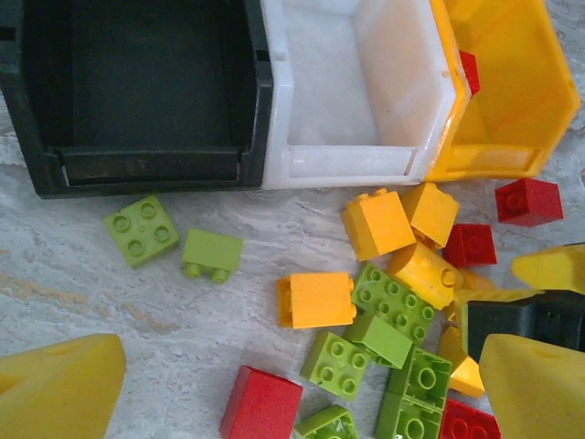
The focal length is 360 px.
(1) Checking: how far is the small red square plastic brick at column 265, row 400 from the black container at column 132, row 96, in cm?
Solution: Measured point to point, the small red square plastic brick at column 265, row 400 and the black container at column 132, row 96 are 20.8cm apart.
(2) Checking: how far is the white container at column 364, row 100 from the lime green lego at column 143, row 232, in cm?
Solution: Measured point to point, the white container at column 364, row 100 and the lime green lego at column 143, row 232 are 20.6cm apart.
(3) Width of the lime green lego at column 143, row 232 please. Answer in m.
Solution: In reality, the lime green lego at column 143, row 232 is 0.031m wide.
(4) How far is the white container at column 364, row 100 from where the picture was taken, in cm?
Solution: In camera coordinates, the white container at column 364, row 100 has a depth of 30.3cm.
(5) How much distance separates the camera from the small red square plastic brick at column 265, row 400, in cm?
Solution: From where the picture was taken, the small red square plastic brick at column 265, row 400 is about 19.2cm away.
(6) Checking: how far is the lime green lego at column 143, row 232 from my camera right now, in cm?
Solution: Along the camera's viewing axis, the lime green lego at column 143, row 232 is 20.5cm out.
